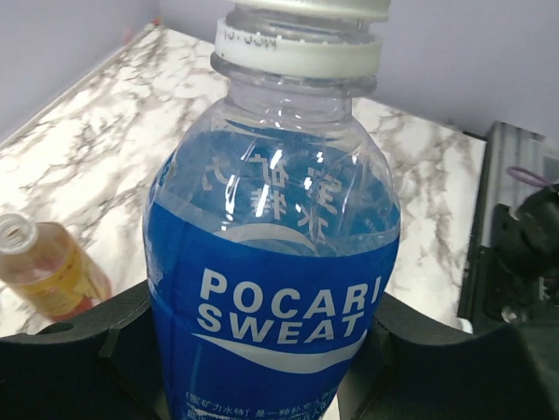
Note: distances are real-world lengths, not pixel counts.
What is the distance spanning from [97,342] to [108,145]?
58.9cm

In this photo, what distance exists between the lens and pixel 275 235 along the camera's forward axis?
0.062m

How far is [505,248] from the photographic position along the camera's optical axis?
50.6cm

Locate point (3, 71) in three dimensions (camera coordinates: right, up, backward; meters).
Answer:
(-0.414, 0.208, -0.542)

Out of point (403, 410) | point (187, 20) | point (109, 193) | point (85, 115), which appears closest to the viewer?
point (403, 410)

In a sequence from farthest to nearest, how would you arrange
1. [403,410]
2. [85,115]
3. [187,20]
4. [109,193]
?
[187,20] → [85,115] → [109,193] → [403,410]

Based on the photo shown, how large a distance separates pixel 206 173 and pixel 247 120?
14 millimetres

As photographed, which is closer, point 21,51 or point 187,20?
point 21,51

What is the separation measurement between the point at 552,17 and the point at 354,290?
2.252ft

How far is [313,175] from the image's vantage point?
68 mm

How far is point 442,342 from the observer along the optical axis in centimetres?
6.3

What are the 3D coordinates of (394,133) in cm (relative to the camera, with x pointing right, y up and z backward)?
(20.8, 14.0, -66.5)

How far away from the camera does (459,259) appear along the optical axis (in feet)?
1.727

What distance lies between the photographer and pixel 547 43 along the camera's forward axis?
1.872ft

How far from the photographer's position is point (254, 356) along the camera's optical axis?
0.228ft

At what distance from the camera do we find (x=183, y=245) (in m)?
0.065

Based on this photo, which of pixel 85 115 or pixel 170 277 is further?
pixel 85 115

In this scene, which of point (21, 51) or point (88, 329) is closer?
point (88, 329)

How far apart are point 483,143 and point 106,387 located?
0.750m

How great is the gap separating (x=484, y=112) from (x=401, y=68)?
0.584 ft

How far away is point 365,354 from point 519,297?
52.0 centimetres

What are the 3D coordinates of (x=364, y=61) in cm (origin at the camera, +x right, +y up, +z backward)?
(1.6, 2.7, -6.7)

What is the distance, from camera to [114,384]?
6.9cm
